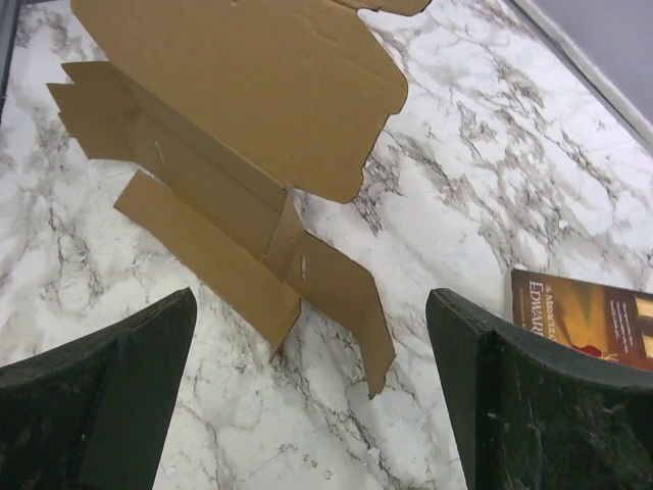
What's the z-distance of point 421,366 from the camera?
32.5 centimeters
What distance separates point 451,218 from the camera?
39.8 centimeters
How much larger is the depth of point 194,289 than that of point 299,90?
16.7 centimeters
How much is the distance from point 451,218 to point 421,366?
15.2 centimeters
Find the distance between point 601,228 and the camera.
39.0 centimeters
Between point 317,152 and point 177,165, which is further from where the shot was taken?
point 177,165
